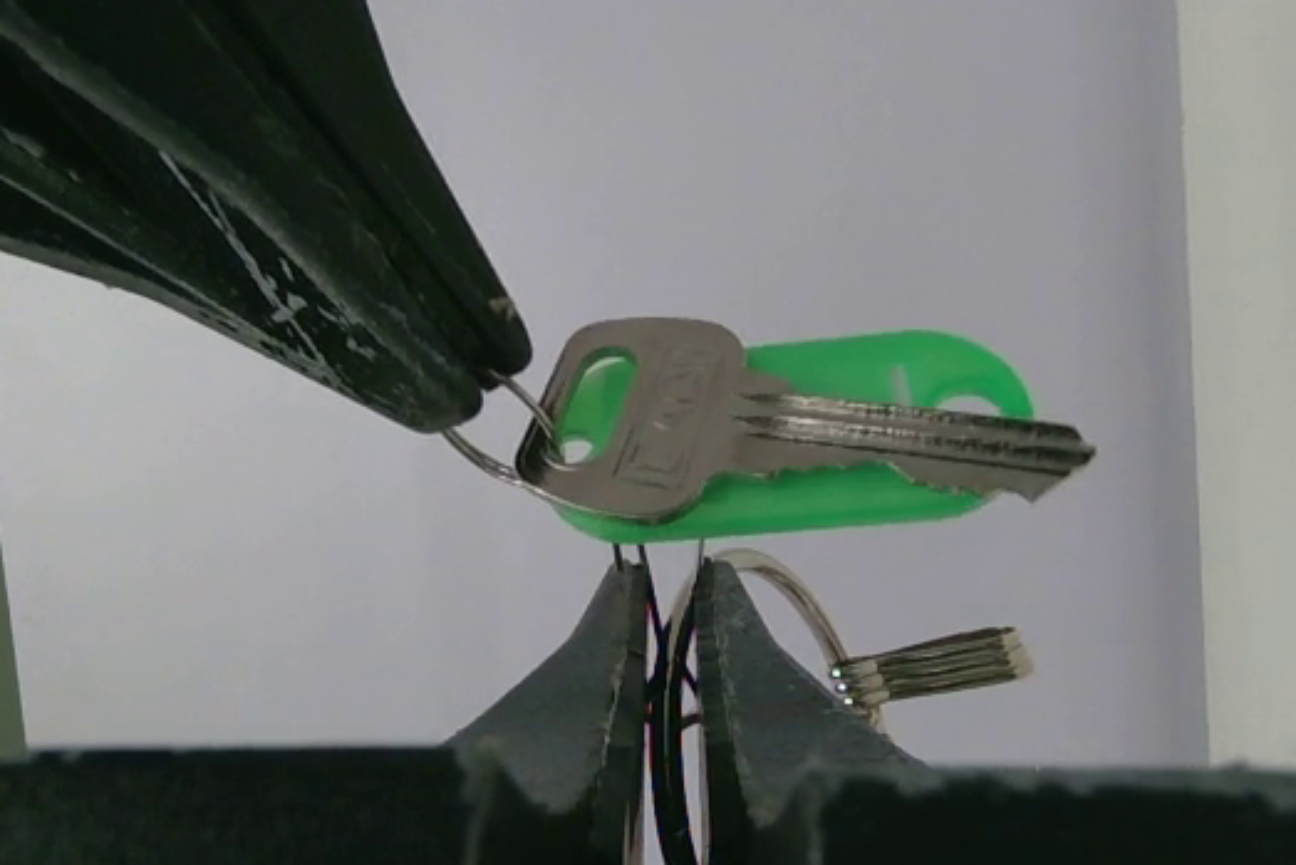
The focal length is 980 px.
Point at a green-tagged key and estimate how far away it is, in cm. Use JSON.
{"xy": [692, 434], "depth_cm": 9.1}
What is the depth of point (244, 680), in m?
0.762
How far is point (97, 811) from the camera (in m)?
0.033
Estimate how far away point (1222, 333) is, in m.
0.594
